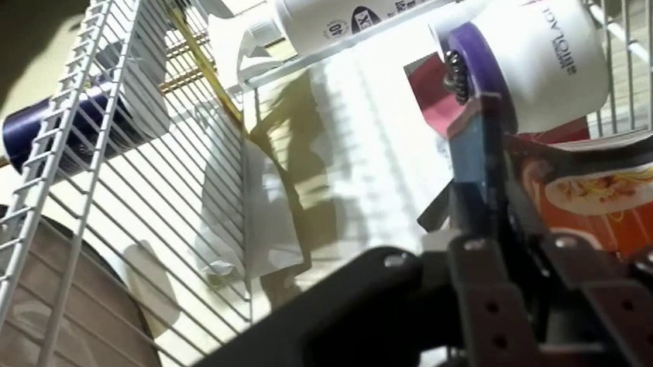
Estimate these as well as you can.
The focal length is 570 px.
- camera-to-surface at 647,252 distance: 5 inches
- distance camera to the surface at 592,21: 14 inches
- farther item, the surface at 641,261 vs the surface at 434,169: the surface at 434,169
